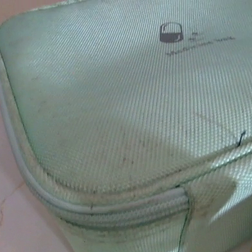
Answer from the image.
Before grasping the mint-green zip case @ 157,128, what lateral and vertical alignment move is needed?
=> right 1.4cm and up 3.5cm
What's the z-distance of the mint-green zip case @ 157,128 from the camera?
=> around 10.7cm
